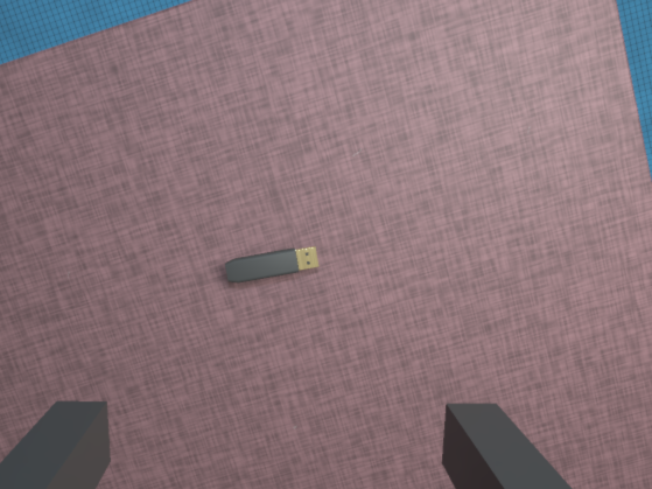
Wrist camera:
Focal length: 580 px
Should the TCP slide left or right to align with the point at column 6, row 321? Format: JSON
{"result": "left"}
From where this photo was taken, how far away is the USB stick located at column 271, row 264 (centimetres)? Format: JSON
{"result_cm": 33.5}
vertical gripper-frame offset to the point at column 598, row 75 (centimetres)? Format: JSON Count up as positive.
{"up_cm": 11.5}
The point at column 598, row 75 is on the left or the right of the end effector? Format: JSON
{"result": "right"}
